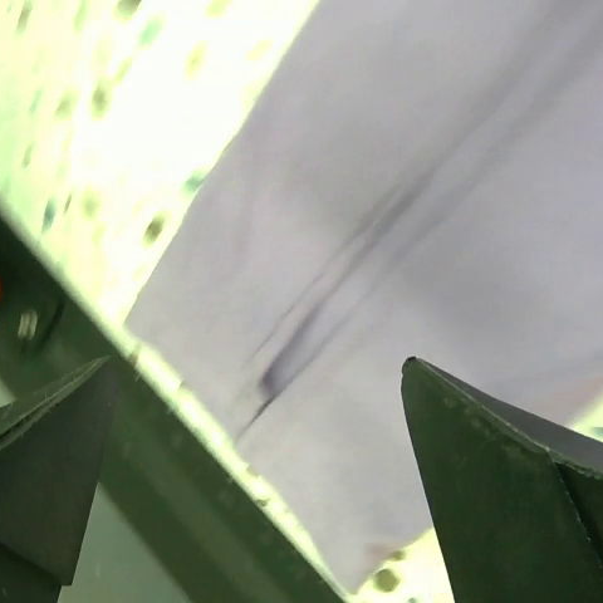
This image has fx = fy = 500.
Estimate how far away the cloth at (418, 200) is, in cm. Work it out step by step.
Real size ≈ 24.5 cm
Edge pixels: (292, 48), (588, 404)
Apparent size = √((588 - 292)² + (404 - 48)²) = 463 px
Depth = focal length · real size / apparent size = 500 · 24.5 / 463 = 26.5 cm
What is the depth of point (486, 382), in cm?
26.0
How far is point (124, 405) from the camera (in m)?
0.379
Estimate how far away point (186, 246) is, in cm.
33.2
